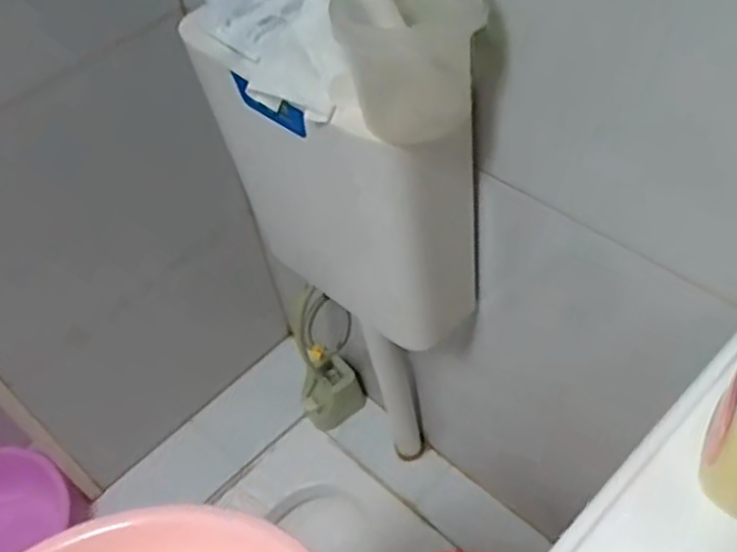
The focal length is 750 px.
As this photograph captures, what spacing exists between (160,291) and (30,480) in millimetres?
466

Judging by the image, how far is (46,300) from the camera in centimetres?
142.2

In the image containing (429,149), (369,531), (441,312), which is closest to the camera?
(429,149)

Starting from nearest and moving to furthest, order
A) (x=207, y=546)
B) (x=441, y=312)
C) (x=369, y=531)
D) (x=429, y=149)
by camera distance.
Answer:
(x=207, y=546) < (x=429, y=149) < (x=441, y=312) < (x=369, y=531)

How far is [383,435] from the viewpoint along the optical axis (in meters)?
1.509

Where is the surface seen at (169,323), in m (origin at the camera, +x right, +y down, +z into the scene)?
(-0.414, 0.102, 1.593)

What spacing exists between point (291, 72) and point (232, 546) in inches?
17.56

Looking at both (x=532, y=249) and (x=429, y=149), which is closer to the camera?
(x=429, y=149)

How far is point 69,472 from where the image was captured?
1.575m

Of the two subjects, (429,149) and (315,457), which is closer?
(429,149)

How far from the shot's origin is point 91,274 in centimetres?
146.0

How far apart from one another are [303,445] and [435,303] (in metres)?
0.720

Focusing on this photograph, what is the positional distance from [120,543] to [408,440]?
946 mm

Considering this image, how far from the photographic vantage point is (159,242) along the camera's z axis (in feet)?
5.144

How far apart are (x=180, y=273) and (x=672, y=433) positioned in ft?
4.043

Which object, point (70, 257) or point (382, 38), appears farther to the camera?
point (70, 257)

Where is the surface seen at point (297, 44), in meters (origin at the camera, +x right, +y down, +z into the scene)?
(-0.070, -0.230, 0.779)

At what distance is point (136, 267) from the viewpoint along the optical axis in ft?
5.011

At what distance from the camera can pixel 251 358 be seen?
169.2 cm

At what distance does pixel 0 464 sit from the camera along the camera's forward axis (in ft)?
4.962

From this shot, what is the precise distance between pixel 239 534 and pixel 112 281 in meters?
0.996

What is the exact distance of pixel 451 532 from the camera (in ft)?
4.649

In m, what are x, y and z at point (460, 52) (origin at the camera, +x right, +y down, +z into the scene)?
(0.080, -0.192, 0.662)
